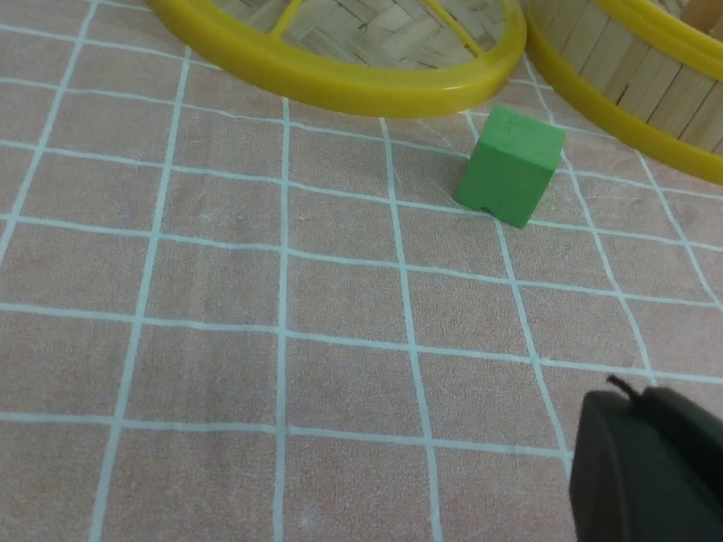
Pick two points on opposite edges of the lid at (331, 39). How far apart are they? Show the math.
Physical span: about 19.5 cm
Edge pixels: (181, 39), (524, 39)
Apparent span = 524 - 181 = 343 px
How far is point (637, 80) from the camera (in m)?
0.382
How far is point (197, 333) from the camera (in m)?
0.248
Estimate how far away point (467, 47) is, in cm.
39.1
